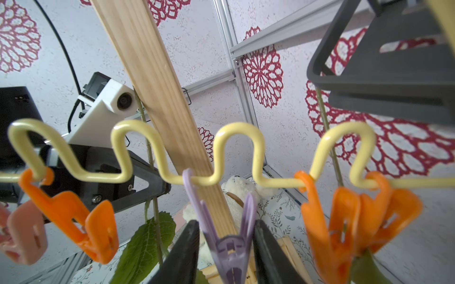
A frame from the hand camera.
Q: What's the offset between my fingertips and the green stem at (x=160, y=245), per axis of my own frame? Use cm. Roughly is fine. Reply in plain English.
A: 7 centimeters to the left, 7 centimeters down and 3 centimeters forward, relative to the hand.
